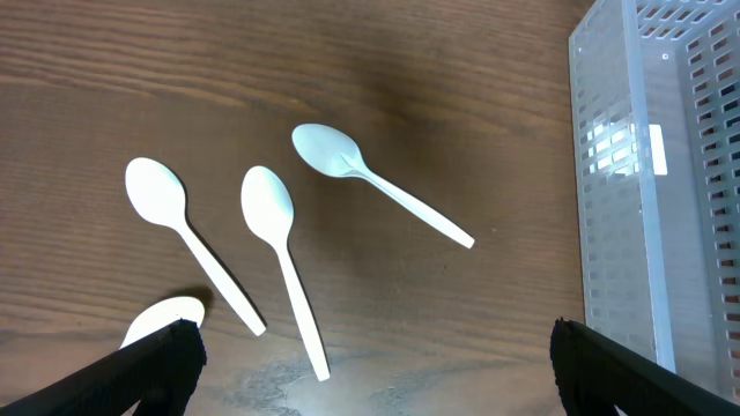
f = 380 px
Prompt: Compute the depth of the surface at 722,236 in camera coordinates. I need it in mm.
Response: The depth of the surface at 722,236 is 290 millimeters.

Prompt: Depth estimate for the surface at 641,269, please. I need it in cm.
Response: The z-distance from the camera to the surface at 641,269 is 21.5 centimeters.

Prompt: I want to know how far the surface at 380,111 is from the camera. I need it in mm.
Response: Measured from the camera, the surface at 380,111 is 313 millimeters away.

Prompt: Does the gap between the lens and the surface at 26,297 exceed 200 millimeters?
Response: yes

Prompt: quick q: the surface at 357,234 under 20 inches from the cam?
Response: yes

